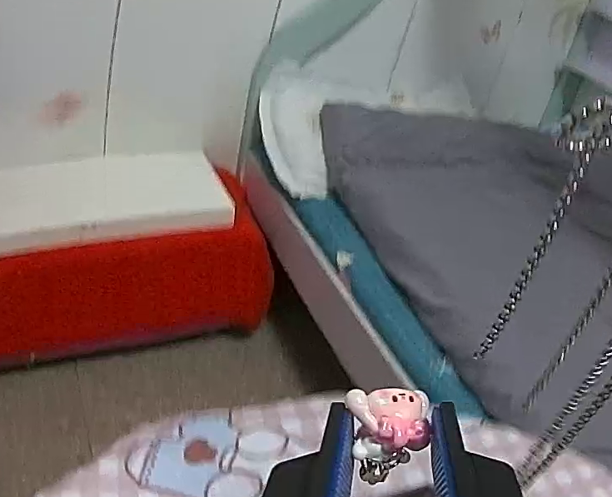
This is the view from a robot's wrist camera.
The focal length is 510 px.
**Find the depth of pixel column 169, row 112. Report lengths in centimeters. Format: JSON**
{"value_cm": 124.7}

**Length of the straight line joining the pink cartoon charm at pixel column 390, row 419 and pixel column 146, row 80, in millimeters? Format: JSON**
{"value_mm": 1218}

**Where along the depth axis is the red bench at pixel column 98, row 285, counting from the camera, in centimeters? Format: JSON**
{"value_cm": 102.4}

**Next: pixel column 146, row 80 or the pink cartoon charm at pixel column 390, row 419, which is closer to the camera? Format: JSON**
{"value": "pink cartoon charm at pixel column 390, row 419"}

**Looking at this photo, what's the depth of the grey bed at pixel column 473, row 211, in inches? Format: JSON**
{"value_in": 41.6}

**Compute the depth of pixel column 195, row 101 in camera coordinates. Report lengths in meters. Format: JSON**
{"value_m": 1.257}

